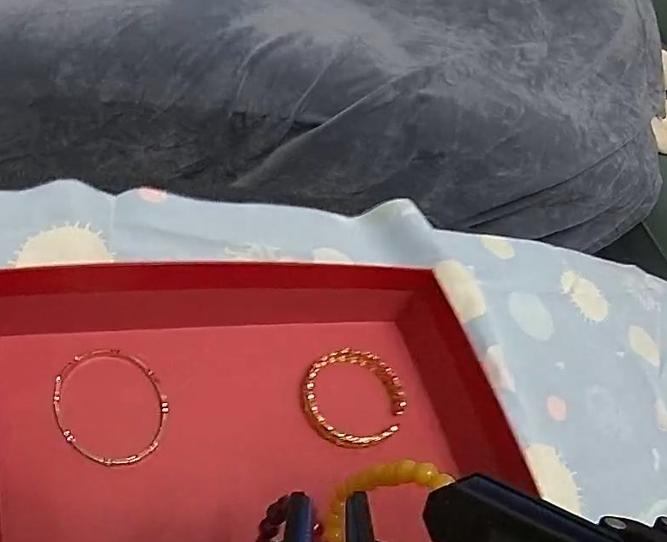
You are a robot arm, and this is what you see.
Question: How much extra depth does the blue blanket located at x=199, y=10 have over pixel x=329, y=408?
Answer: about 17 inches

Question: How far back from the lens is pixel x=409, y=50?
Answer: about 36 inches

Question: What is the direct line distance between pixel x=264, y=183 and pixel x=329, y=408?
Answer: about 24 inches

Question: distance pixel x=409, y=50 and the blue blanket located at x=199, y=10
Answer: about 15 inches

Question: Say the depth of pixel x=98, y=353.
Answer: about 9 inches

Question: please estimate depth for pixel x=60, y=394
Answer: about 9 inches

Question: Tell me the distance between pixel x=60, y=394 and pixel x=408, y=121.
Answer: about 29 inches

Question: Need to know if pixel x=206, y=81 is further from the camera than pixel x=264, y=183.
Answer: no

